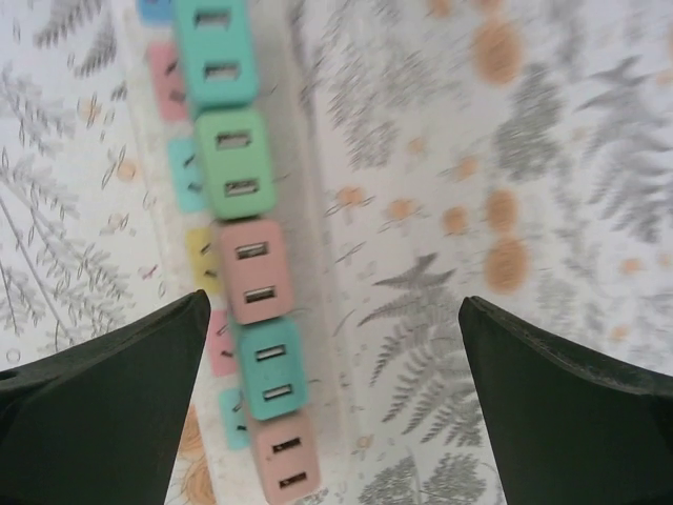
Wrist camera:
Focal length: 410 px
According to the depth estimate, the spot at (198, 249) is 198 millimeters from the camera.
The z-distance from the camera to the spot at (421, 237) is 274 millimeters.
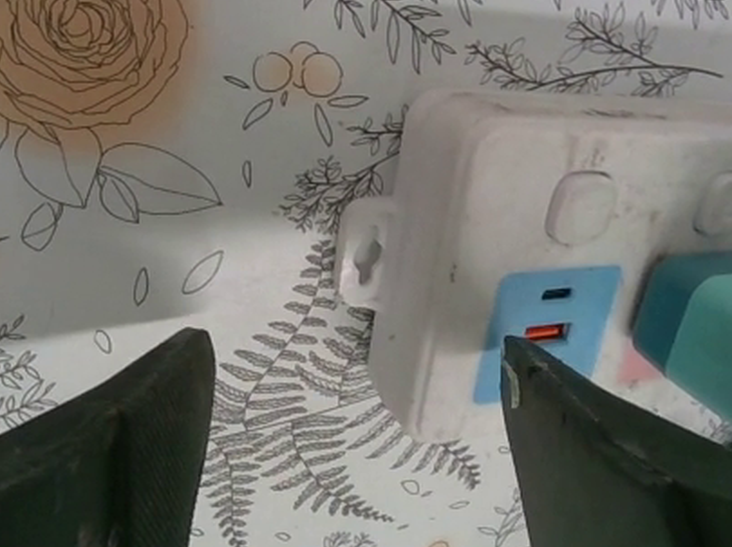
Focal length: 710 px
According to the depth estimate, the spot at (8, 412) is 153 millimeters from the camera.
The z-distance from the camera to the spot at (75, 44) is 126 millimeters.
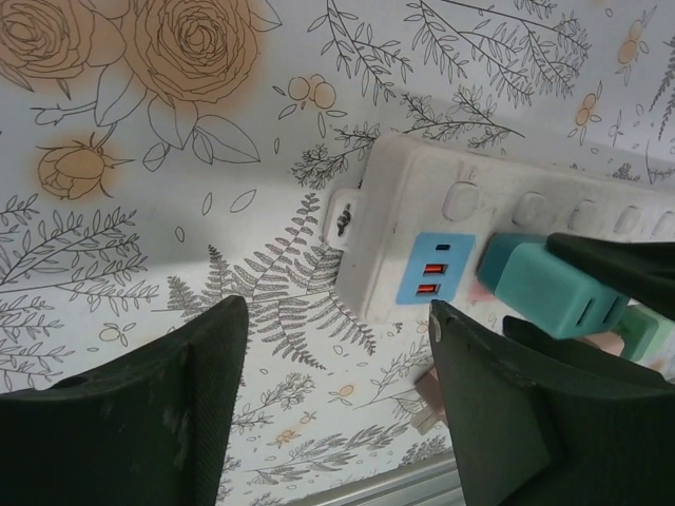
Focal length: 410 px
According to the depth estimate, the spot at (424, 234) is 165 millimeters from the camera.
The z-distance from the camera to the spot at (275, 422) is 223 millimeters.
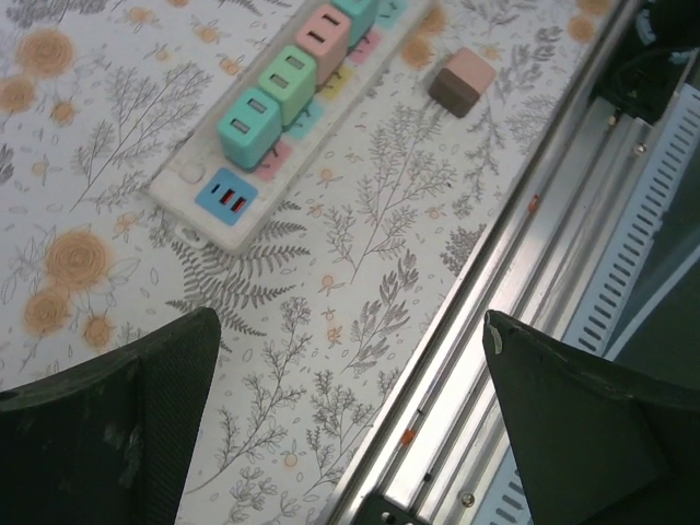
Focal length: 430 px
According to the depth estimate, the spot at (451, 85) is 358 millimeters from the camera.
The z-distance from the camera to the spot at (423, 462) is 328 millimeters.
